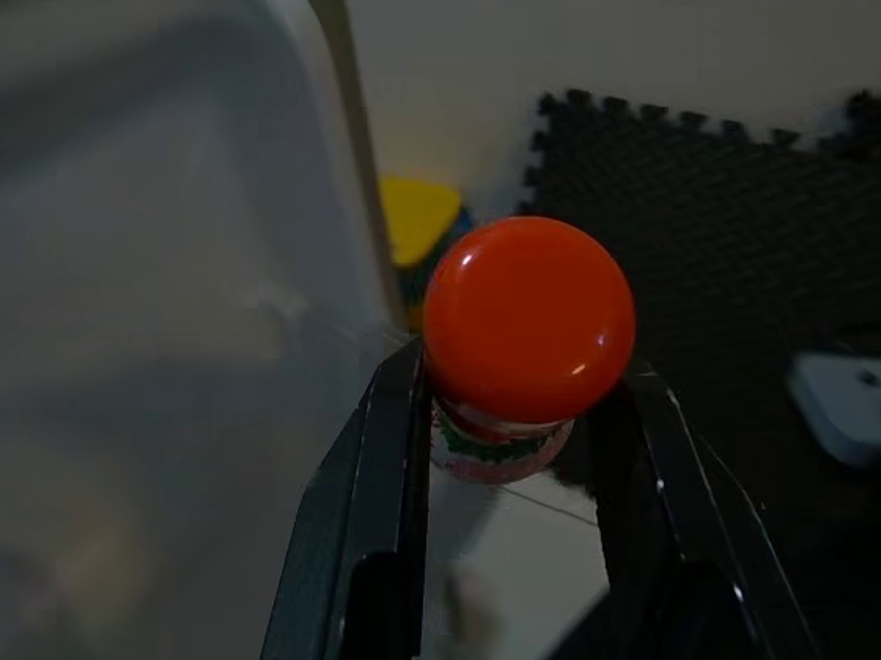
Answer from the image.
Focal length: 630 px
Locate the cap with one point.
(530, 318)

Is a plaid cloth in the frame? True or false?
false

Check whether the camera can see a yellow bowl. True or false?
false

